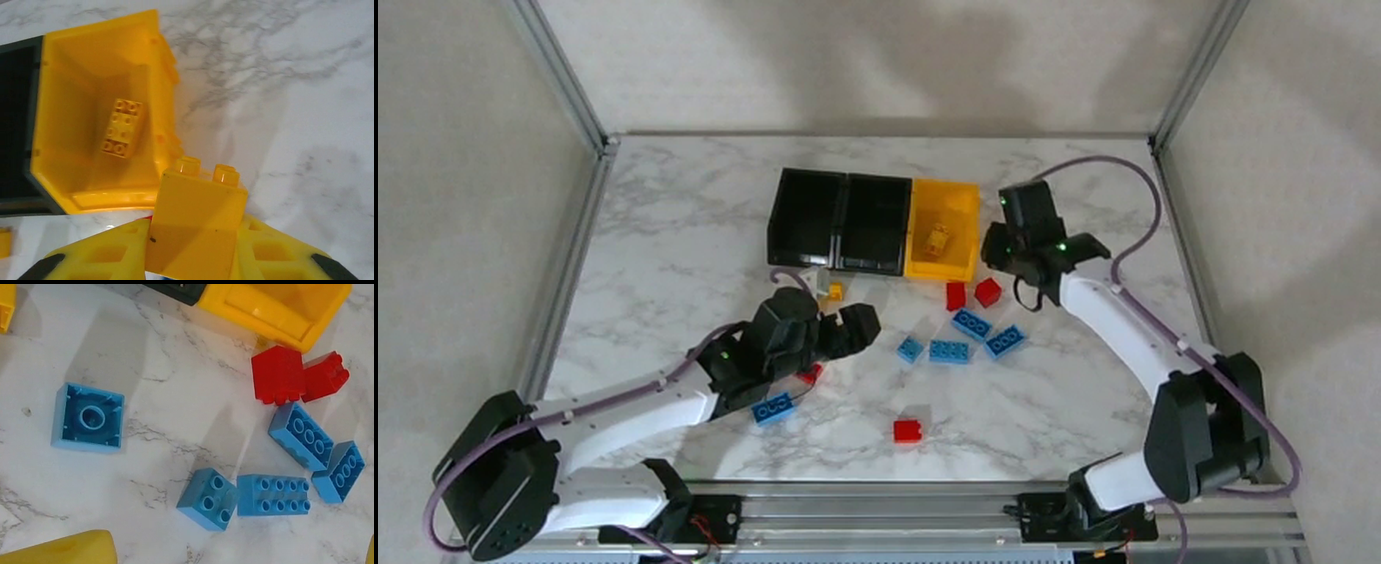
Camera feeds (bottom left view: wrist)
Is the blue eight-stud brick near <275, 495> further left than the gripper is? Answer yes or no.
No
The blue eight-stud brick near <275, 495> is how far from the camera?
26.7 cm
